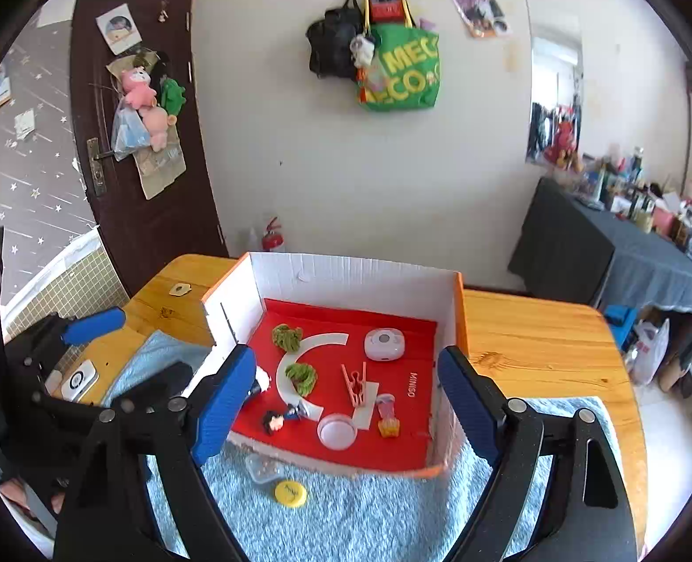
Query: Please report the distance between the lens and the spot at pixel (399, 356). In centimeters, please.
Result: Approximately 30.8 centimeters.
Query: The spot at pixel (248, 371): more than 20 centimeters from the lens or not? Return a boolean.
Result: false
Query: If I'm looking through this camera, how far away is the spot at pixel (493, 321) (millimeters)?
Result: The depth is 363 millimeters.
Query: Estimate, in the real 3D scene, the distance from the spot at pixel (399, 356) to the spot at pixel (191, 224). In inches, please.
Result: Roughly 52.2 inches.
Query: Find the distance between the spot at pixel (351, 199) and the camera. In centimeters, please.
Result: About 122.4 centimeters.
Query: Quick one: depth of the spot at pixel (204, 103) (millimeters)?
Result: I'd estimate 1035 millimeters.
